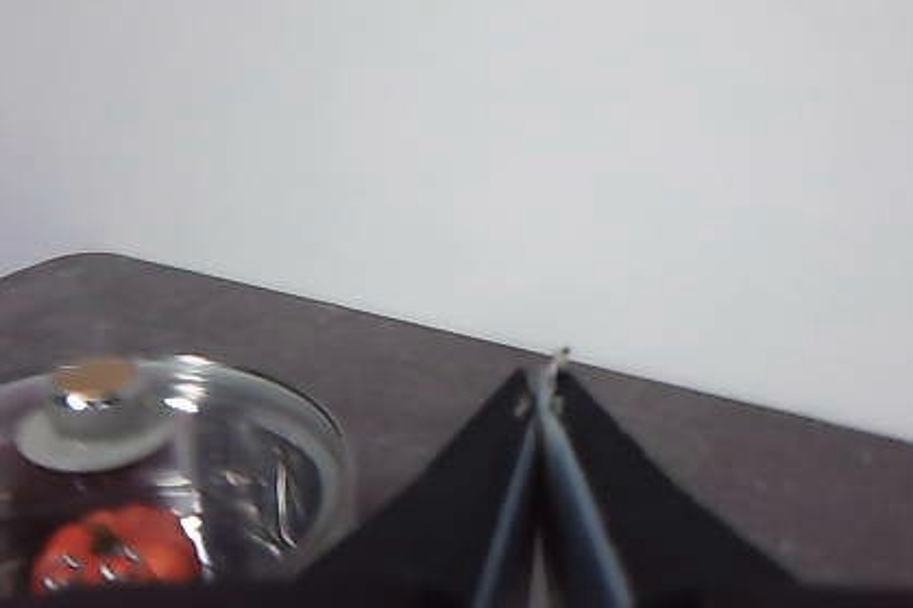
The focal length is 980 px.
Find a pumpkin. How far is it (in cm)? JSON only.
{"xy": [110, 552], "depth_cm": 48.0}
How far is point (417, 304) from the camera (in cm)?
99.5
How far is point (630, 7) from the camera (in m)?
0.82
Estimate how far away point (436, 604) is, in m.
0.06
